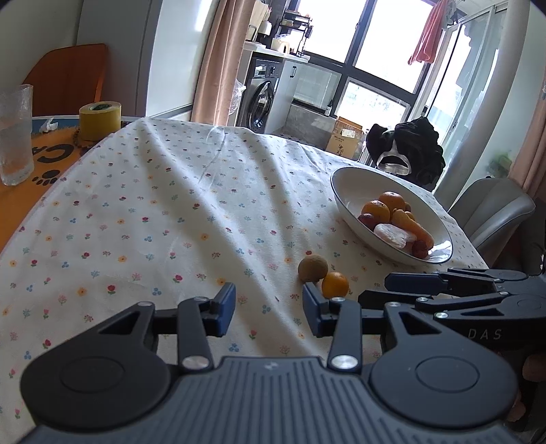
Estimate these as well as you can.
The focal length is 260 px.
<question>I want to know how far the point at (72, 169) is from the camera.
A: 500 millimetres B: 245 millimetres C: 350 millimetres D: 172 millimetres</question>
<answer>B</answer>
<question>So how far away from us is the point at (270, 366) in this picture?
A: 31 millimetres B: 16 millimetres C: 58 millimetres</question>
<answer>C</answer>
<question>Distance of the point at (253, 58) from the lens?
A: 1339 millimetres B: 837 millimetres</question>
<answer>A</answer>
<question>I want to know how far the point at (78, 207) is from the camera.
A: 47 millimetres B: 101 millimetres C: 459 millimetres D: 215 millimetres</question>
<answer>D</answer>
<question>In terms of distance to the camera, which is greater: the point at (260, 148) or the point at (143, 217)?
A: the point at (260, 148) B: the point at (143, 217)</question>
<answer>A</answer>
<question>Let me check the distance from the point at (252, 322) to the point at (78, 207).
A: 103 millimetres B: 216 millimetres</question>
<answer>B</answer>
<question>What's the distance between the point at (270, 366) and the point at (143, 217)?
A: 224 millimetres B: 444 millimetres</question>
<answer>A</answer>
